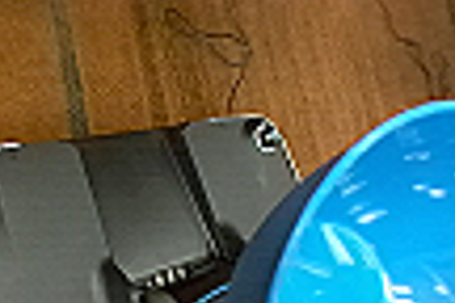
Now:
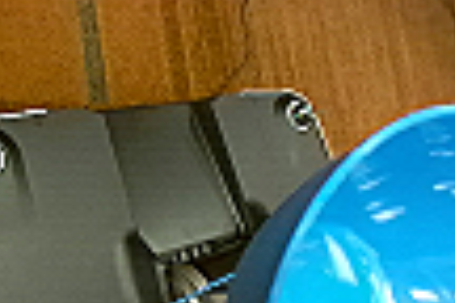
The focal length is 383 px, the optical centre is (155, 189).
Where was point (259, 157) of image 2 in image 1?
[228, 180]
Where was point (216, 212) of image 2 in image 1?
[190, 235]
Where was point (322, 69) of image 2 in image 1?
[287, 90]
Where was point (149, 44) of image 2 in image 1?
[121, 71]
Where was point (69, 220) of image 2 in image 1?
[44, 252]
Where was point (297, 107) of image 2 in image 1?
[263, 131]
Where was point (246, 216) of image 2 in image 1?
[218, 238]
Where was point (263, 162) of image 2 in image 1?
[233, 184]
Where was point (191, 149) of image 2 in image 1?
[163, 174]
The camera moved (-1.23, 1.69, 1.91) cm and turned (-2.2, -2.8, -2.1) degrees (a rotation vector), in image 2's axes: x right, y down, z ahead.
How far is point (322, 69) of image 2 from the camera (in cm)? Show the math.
In image 1: (287, 90)
Lens distortion: small
Without the rotation = (287, 90) rotated by (2.2, 2.8, 2.1) degrees = (314, 78)
Disparity in y = 78 - 69 = 9 px, too small to triangulate
Depth ≈ 97.9 cm
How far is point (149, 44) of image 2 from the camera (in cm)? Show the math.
In image 1: (121, 71)
Lens distortion: small
Without the rotation = (121, 71) rotated by (2.2, 2.8, 2.1) degrees = (144, 54)
Disparity in y = 54 - 44 = 10 px
Pixels from centre = 54 - 189 = -135 px
Depth = (focal length · move down - pixels from centre · move ahead) / disparity = (383 · 1.69 - (-135) · 1.91) / 10 = (647.27 - (-257.85)) / 10 = 905.12 / 10 = 90.5 cm
